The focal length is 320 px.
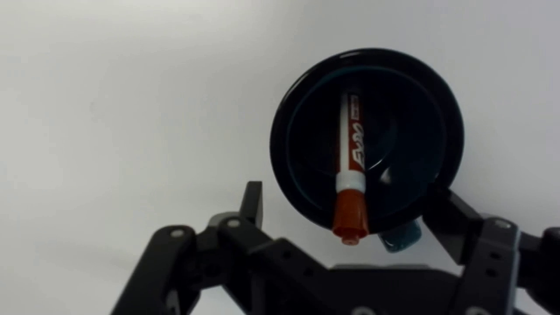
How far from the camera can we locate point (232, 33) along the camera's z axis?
247 mm

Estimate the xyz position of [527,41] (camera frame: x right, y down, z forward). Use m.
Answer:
(0.183, -0.087, 0.239)

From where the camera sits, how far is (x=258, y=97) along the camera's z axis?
10.13 inches

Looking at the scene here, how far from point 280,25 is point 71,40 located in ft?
0.542

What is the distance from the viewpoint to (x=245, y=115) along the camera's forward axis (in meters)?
0.261

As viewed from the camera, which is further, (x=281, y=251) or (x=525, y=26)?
(x=525, y=26)

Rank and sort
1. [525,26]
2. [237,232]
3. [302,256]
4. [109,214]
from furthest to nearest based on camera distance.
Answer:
[109,214] → [525,26] → [237,232] → [302,256]

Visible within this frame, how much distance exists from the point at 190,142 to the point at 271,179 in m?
0.074

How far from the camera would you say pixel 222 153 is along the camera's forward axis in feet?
0.882

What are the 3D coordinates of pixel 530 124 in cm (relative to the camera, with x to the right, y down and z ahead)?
(19.5, -2.7, 25.3)

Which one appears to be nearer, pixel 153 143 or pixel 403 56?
pixel 403 56

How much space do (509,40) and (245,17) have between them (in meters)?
0.198

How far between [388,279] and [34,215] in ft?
1.056

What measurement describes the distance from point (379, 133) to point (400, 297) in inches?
7.01

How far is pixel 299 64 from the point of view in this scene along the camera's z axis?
25.0cm

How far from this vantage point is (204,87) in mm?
257

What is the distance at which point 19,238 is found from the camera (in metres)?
0.295

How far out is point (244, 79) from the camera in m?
0.254

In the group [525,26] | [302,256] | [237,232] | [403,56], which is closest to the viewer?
[302,256]

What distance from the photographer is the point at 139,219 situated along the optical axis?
0.286m

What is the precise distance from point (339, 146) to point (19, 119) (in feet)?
0.875

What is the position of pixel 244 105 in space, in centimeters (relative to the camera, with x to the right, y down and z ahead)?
(-3.0, -4.3, 25.9)

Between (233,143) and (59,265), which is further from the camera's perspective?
(59,265)
